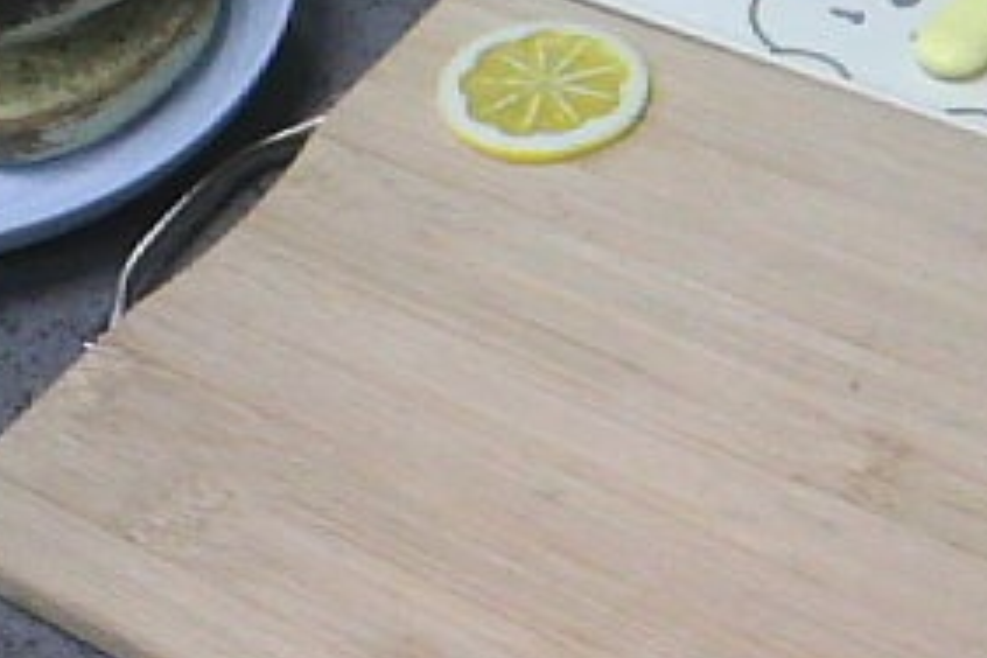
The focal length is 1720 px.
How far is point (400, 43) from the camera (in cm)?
49.6
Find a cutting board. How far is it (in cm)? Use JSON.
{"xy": [600, 498], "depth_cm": 39.0}
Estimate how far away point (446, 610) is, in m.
0.37
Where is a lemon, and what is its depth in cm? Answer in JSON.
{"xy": [544, 92], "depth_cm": 47.4}
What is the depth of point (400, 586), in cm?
37.8
